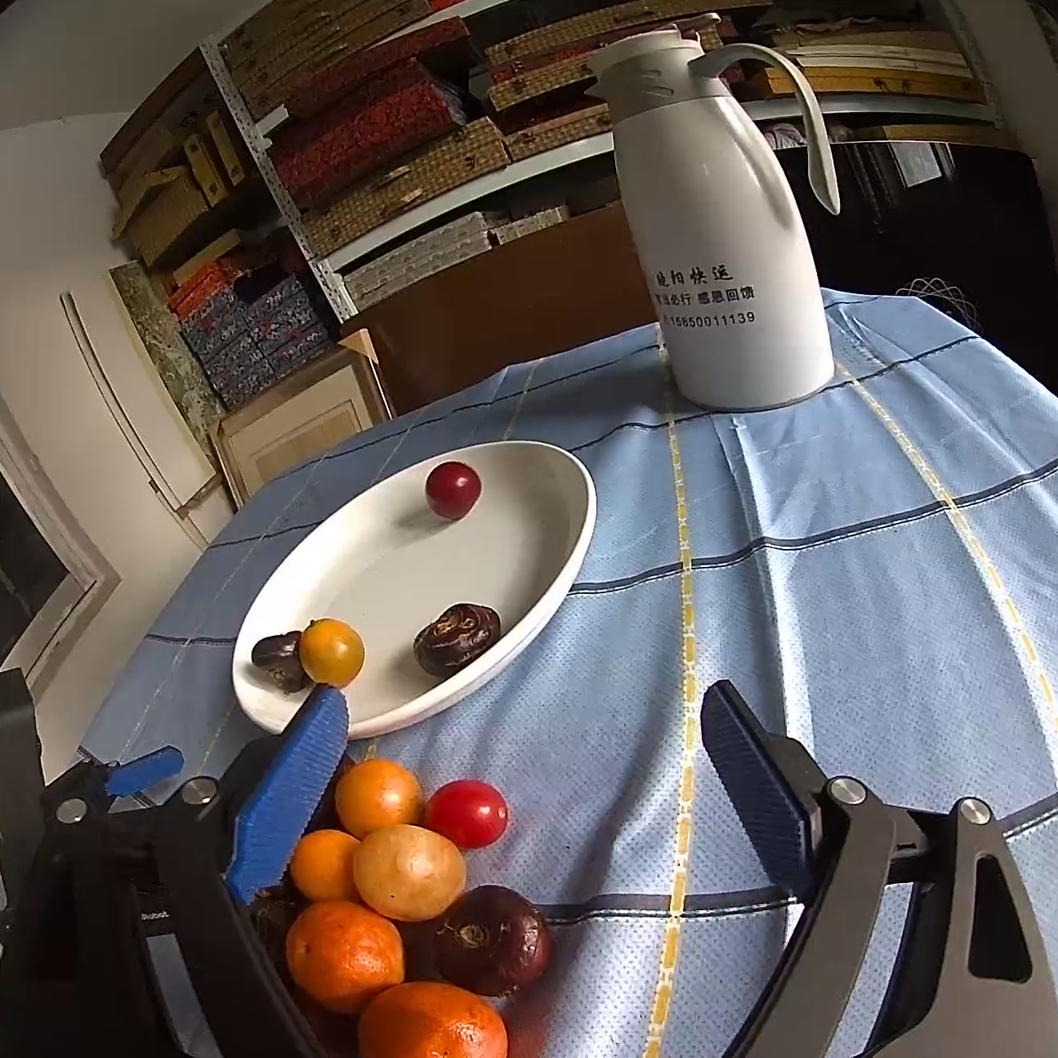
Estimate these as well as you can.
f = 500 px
> How should the dark purple wrinkled passion fruit at pixel column 279, row 654 be displaced, using the camera's left/right, up/down and forward/back directions, so that it sits where the shallow white oval ceramic plate at pixel column 524, row 520 is?
141 mm to the right, then 80 mm up, then 72 mm forward.
> is the small red cherry tomato at pixel column 454, row 488 left or right of the dark purple wrinkled passion fruit at pixel column 279, row 654 in this picture?
Right.
> To head to the small red cherry tomato at pixel column 454, row 488, should the dark purple wrinkled passion fruit at pixel column 279, row 654 move down or up in the image?
Up.
> In camera-relative terms, what left/right, up/down and forward/back movement carries the small yellow-orange kumquat at pixel column 332, row 652 to the position of the dark purple wrinkled passion fruit at pixel column 279, row 654?
38 mm to the left, then 5 mm down, then 9 mm forward.
